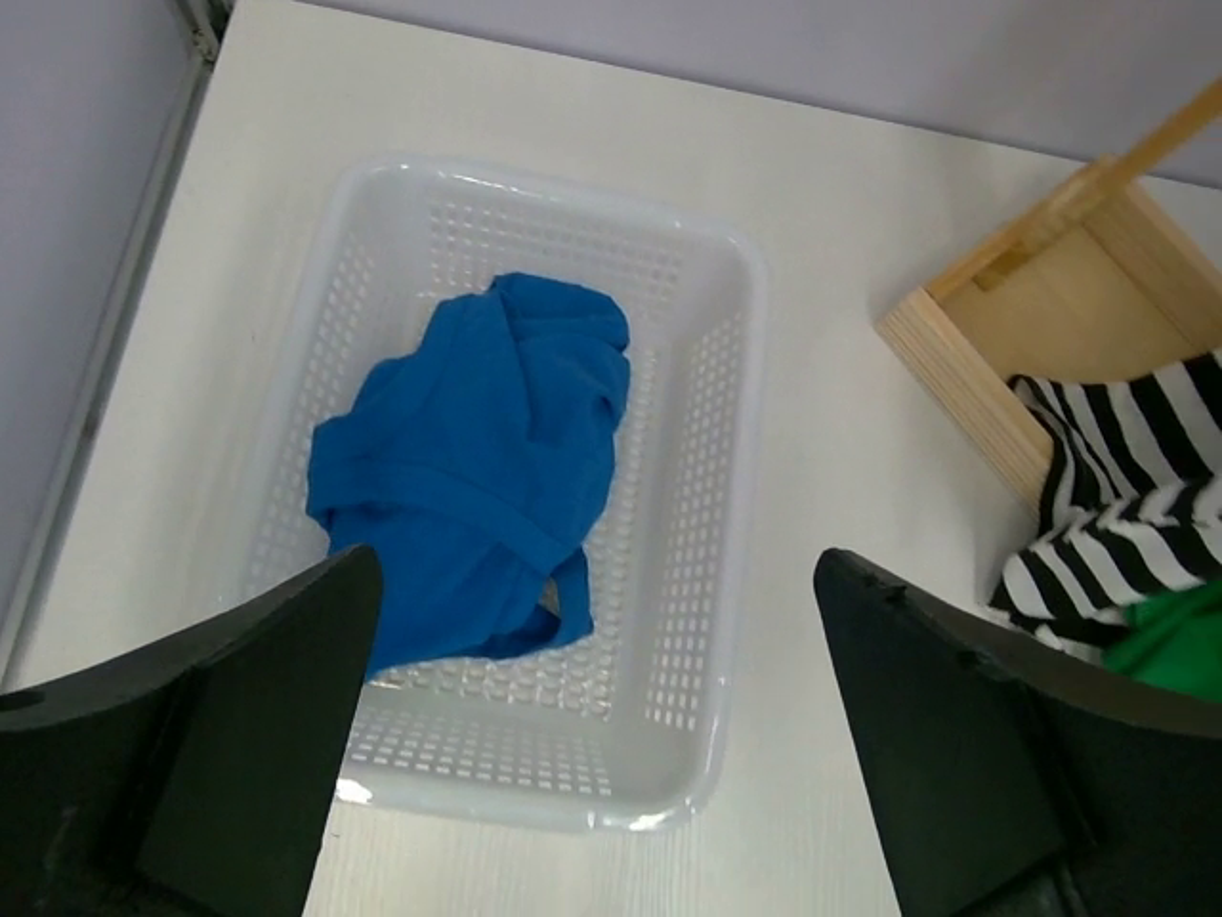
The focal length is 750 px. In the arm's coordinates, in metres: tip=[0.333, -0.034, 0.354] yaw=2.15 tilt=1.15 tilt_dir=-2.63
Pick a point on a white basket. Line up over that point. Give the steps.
White basket: pixel (596, 574)
Where the gripper would land: (532, 639)
Offset right in the picture ≈ 0.041 m
Offset up in the picture ≈ 0.044 m
Picture right, in the arm's axes = (cos(yaw), sin(yaw)) = (cos(2.15), sin(2.15)) = (-0.547, 0.837)
Picture up, in the arm's axes = (-sin(yaw), cos(yaw)) = (-0.837, -0.547)
Move = offset right × picture right + offset up × picture up = 0.041 × (-0.547, 0.837) + 0.044 × (-0.837, -0.547) = (-0.059, 0.010) m
Target = tip + move = (0.333, -0.034) + (-0.059, 0.010) = (0.274, -0.024) m
Length of the move = √((-0.059)² + 0.010²) = 0.060 m
Lined up to begin with (within 0.02 m)? 0.060 ≥ 0.02, so no
